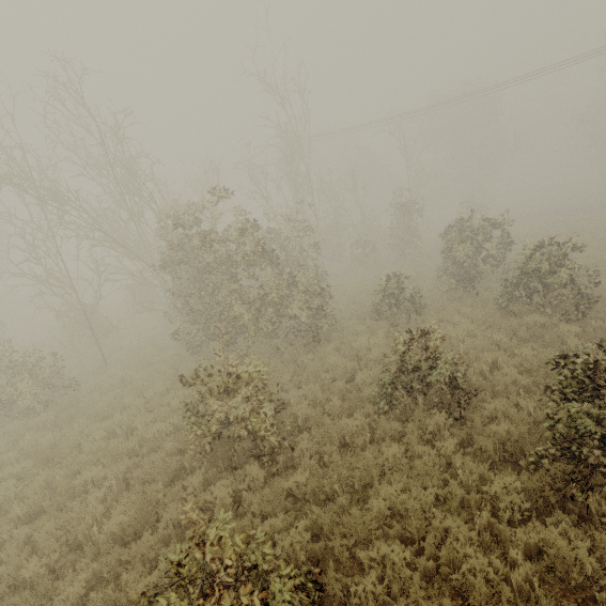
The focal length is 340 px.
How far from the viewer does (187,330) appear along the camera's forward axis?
44.6ft

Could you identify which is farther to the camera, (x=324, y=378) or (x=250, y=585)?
(x=324, y=378)

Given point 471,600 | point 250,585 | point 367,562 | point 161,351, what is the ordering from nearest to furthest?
point 250,585 → point 471,600 → point 367,562 → point 161,351

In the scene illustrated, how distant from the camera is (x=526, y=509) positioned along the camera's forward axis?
5.56 metres

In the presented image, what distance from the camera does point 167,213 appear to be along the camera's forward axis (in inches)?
545

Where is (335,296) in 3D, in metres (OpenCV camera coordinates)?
(1.79, -0.37, 18.76)

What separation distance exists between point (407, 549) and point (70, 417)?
37.6ft

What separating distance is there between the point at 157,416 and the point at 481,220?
1532cm

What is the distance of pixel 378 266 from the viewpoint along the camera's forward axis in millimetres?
23257

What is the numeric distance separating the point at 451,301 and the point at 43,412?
54.7 ft

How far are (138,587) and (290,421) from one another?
14.8ft

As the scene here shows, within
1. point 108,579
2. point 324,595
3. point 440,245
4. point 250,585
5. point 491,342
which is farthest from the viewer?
point 440,245

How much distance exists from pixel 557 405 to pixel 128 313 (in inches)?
1106

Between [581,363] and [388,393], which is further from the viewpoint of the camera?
[388,393]

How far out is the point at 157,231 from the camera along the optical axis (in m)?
13.2

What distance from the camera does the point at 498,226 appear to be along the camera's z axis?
14622 mm

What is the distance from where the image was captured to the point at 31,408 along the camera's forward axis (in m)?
12.4

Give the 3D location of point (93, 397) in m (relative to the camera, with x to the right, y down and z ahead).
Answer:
(-7.67, 3.43, 12.90)

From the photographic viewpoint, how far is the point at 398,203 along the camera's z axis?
24419 mm

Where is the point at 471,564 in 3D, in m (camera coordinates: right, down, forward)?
(2.27, 3.51, 4.62)

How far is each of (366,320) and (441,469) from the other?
8.34m

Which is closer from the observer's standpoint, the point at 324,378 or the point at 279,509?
the point at 279,509

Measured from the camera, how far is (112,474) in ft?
26.5
